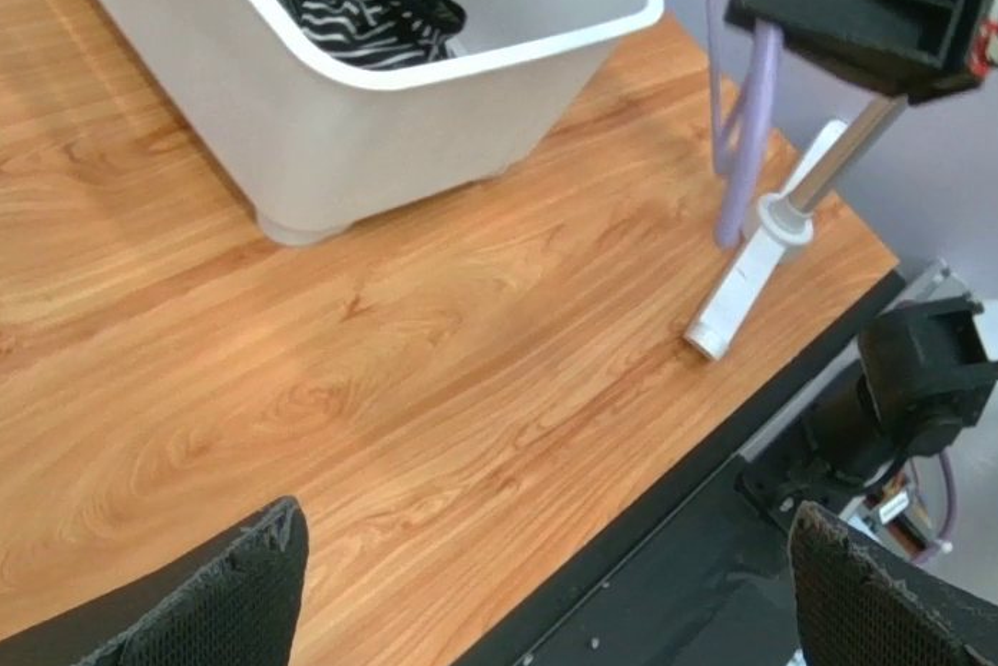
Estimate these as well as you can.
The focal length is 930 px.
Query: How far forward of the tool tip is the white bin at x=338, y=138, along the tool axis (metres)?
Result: ~0.330 metres
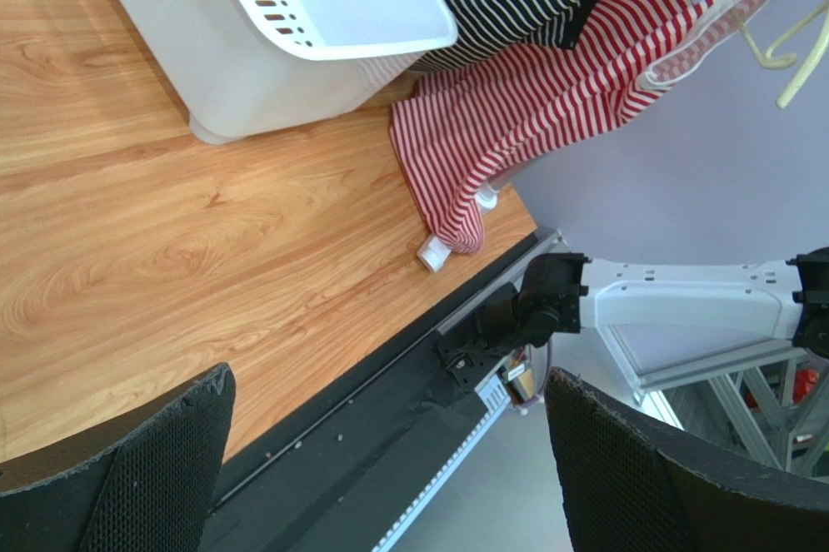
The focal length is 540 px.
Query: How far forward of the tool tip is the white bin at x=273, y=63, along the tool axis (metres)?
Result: ~0.315 metres
